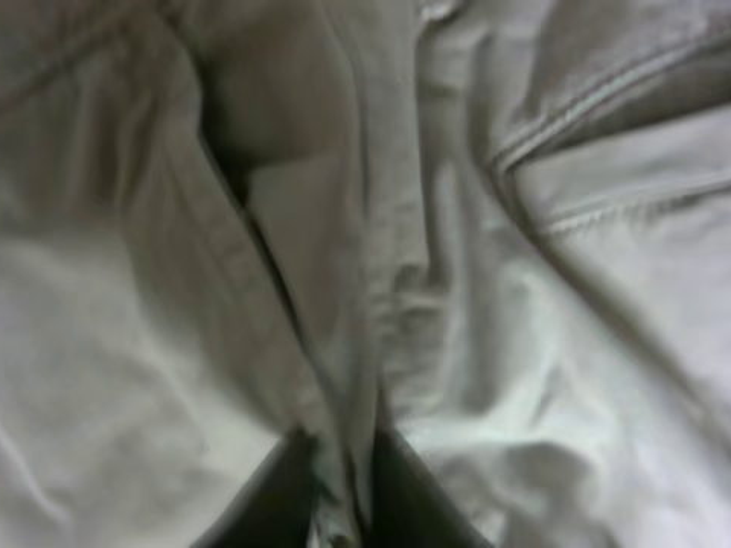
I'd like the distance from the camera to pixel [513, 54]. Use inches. 5 inches.
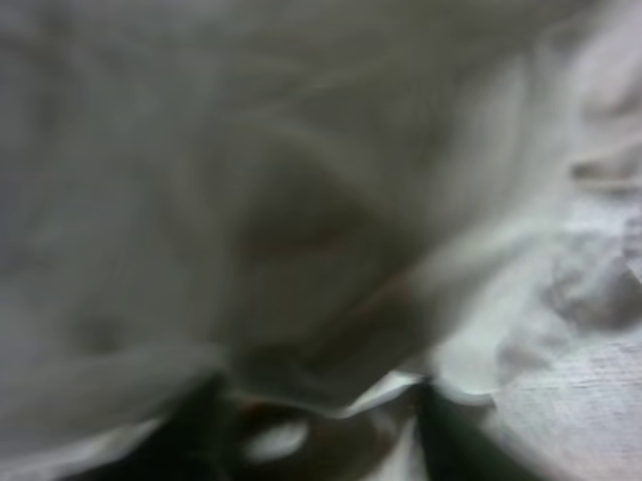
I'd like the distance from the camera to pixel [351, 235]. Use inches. 6 inches.
